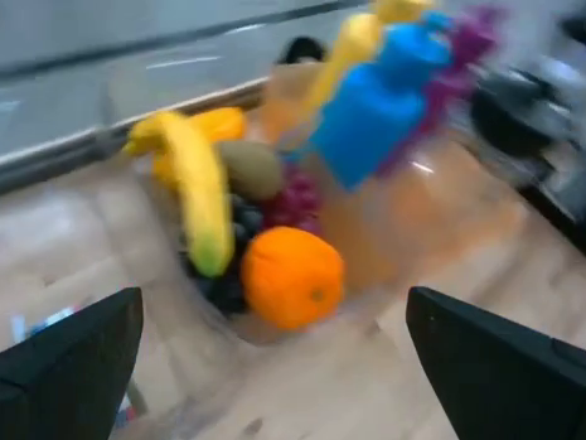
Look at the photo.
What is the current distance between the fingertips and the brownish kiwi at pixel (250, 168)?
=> 233mm from the fingertips.
